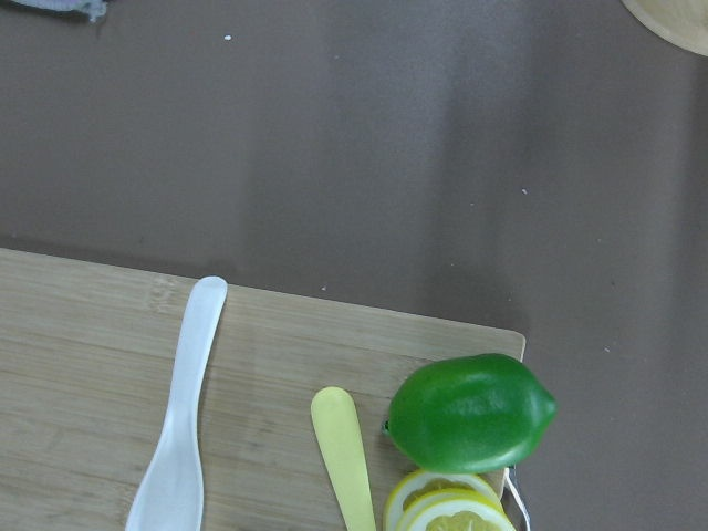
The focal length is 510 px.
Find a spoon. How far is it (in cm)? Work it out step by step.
Location: (335, 420)
Opposite edges: (325, 464), (364, 456)
Size in pixels = sqrt((364 - 325)^2 + (464 - 456)^2) = 40 px
Actual size ≈ 1.9 cm
Depth = focal length * actual size / size in pixels = 510 * 1.9 / 40 = 24.2 cm
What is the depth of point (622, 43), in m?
0.27
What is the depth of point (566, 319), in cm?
26.5
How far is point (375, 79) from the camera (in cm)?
27.6
